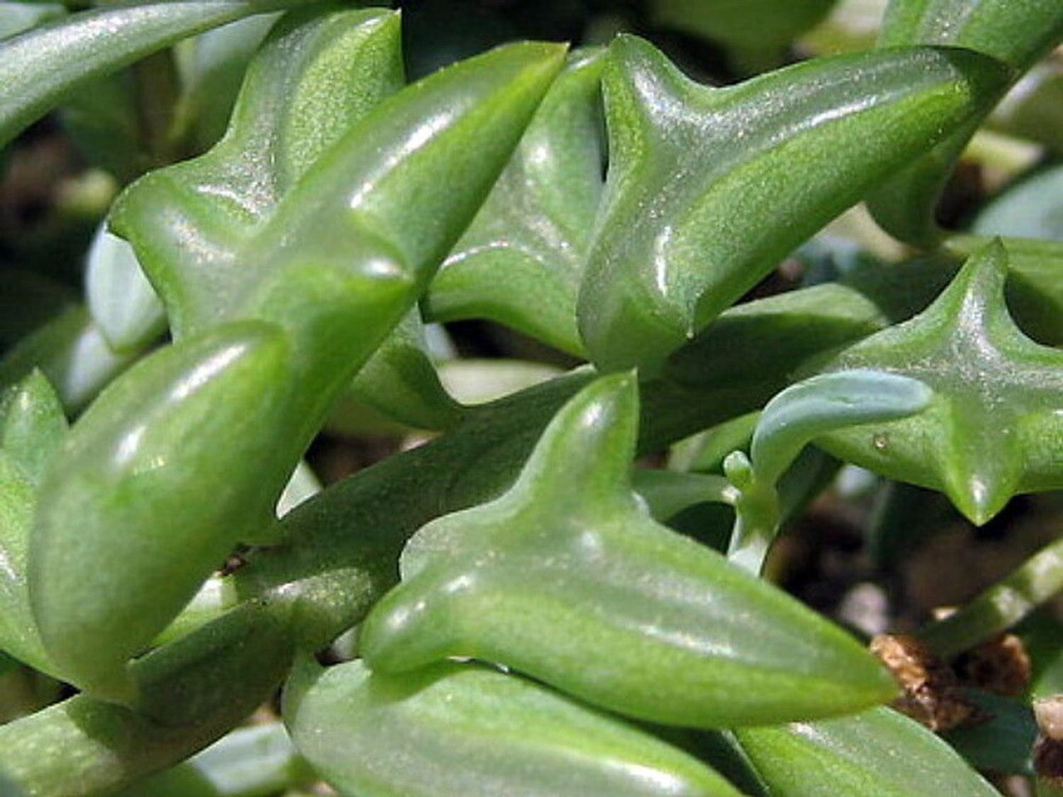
1. From where the camera sits, does the green leaf at pixel column 270, row 336 lie nearer than the brown pebble at pixel column 923, row 682?
A. No
B. Yes
B. Yes
2. how far away is the spot at pixel column 936, row 459 from the camera in this shot
A. 1.1 inches
B. 4.1 inches
C. 2.1 inches
D. 0.6 inches
B. 4.1 inches
3. Could you estimate how far the spot at pixel column 677, row 574 is from the camera?
A. 7.4 inches
B. 3.6 inches
B. 3.6 inches
4. Give me the depth of the spot at pixel column 4, row 604.
A. 4.1 inches
B. 7.2 inches
A. 4.1 inches
5. Tell me the distance from the viewpoint to the spot at pixel column 705, row 242.
A. 0.7 inches
B. 2.4 inches
C. 1.3 inches
D. 4.2 inches
D. 4.2 inches
